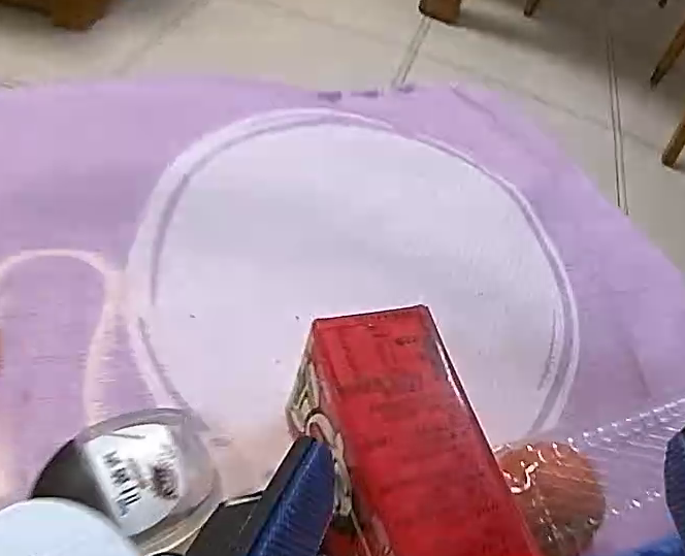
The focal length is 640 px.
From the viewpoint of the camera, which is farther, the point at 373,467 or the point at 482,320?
the point at 482,320

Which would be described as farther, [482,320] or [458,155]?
[458,155]

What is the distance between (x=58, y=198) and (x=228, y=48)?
55.96 inches

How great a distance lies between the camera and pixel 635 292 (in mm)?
227

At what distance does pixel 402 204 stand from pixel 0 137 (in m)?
0.157

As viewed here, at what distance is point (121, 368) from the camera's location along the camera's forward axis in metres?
0.179

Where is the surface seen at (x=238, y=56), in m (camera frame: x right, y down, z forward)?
(-0.274, -0.534, 1.495)

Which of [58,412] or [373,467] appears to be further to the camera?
[58,412]

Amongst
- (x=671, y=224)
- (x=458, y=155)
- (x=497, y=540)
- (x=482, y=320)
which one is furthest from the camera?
(x=671, y=224)

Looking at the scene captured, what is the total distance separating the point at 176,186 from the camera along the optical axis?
0.708 feet

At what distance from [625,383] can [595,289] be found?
4.0 centimetres

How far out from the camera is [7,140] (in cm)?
21.3

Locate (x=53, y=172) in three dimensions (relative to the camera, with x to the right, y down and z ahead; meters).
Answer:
(-0.105, -0.036, 0.210)

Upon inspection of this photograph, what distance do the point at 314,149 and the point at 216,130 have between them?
1.51 inches

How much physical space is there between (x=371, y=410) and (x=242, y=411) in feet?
0.219

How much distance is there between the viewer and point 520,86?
1.684m

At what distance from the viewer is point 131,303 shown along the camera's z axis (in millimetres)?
190

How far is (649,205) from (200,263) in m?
1.535

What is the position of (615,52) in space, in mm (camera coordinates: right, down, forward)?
(920, -806, 1991)

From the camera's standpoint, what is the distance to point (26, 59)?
133.0 centimetres

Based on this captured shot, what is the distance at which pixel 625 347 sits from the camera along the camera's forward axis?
21.1 centimetres

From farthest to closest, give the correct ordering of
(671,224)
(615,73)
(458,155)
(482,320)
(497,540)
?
(615,73) → (671,224) → (458,155) → (482,320) → (497,540)

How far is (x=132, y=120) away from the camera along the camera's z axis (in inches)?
9.09
